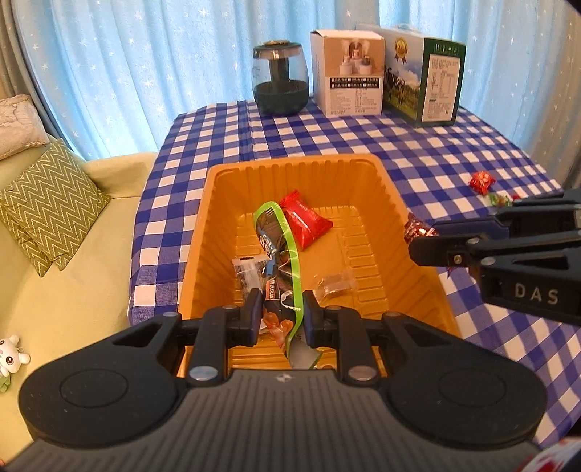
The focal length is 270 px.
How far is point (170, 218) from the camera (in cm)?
35.5
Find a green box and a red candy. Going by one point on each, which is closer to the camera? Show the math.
Green box: pixel (424, 76), depth ≈ 40.9 cm
Red candy: pixel (305, 221), depth ≈ 30.2 cm
Comparison: 30.2 < 40.9
Closer to the camera: red candy
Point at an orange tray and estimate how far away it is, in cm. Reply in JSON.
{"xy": [387, 189], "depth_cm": 27.7}
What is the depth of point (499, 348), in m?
0.20
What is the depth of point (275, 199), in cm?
34.3
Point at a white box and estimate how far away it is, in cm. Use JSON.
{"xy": [346, 69], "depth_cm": 46.8}
